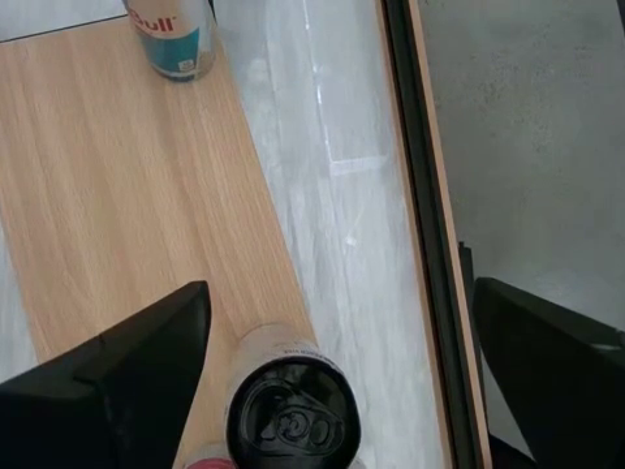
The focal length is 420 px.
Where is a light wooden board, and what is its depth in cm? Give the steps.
Pixel: (136, 207)
Edges: (16, 271), (270, 202)
Size in pixels = √((270 - 16)² + (271 - 202)²) = 263 px
Actual size ≈ 19.2 cm
Distance from the camera = focal length · actual size / size in pixels = 420 · 19.2 / 263 = 30.7 cm
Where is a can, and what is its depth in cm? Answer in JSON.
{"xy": [173, 21], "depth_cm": 25.5}
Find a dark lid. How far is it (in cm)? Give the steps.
Pixel: (292, 418)
Edges: (229, 412), (357, 412)
Size in pixels = 357 - 229 = 128 px
Actual size ≈ 5.0 cm
Distance from the camera = focal length · actual size / size in pixels = 420 · 5.0 / 128 = 16.4 cm
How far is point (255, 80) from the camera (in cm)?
39.0
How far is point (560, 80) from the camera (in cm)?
137.7
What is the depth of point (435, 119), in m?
0.398
